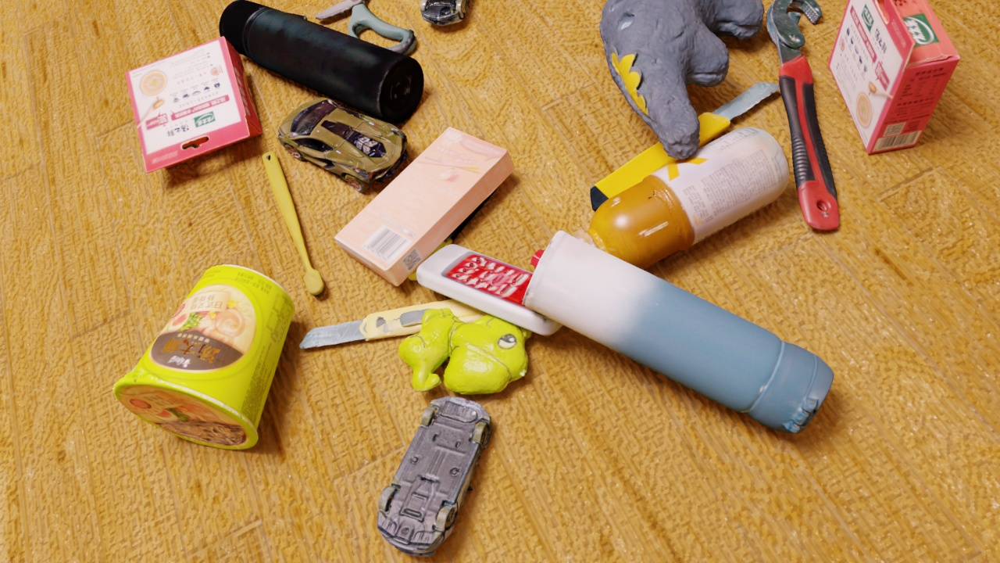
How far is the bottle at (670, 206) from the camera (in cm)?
58.7
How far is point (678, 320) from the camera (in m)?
0.48
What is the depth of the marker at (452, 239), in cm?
65.1
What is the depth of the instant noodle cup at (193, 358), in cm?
58.1
